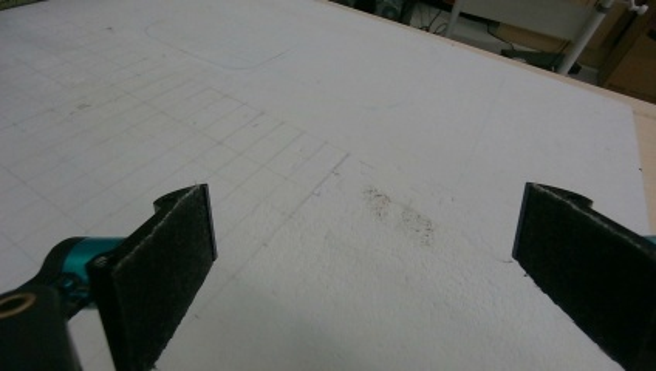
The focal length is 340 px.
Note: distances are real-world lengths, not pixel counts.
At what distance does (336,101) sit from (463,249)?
16.2 centimetres

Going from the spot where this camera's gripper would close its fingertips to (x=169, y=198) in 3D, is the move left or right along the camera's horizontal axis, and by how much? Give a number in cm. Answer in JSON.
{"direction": "left", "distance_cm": 4.6}

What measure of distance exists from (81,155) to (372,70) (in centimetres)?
25.5

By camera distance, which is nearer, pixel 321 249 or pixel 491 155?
pixel 321 249

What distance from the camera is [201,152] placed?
22.5 cm

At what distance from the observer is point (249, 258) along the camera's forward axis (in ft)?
0.567

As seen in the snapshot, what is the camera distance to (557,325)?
165 millimetres

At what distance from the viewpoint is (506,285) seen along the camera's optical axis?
178mm

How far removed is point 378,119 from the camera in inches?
10.82

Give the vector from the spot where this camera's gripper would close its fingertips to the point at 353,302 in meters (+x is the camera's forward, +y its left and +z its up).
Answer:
(0.050, -0.004, -0.050)

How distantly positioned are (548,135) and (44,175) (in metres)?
0.370

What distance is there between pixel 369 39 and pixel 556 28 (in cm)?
165.5

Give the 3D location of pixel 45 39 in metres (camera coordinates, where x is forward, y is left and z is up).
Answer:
(0.311, 0.262, 0.136)

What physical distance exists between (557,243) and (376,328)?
0.097 metres

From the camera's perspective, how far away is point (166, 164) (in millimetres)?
214

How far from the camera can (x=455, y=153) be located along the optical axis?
0.254 m

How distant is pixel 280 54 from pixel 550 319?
1.005 feet

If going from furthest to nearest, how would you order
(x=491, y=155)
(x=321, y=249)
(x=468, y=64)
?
(x=468, y=64) → (x=491, y=155) → (x=321, y=249)

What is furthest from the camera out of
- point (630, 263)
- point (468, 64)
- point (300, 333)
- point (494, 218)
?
point (468, 64)

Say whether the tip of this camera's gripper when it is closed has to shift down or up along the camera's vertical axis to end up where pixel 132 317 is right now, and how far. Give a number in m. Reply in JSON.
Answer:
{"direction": "down", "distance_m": 0.017}

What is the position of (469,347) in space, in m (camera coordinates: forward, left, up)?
(0.153, -0.065, -0.074)

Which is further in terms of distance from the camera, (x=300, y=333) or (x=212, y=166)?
(x=212, y=166)

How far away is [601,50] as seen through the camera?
1.930 meters

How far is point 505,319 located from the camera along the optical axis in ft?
0.538

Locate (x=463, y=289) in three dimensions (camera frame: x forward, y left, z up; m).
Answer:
(0.173, -0.070, -0.054)

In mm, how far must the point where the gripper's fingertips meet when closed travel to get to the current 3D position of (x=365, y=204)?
97

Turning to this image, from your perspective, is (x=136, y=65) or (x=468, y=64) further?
(x=468, y=64)
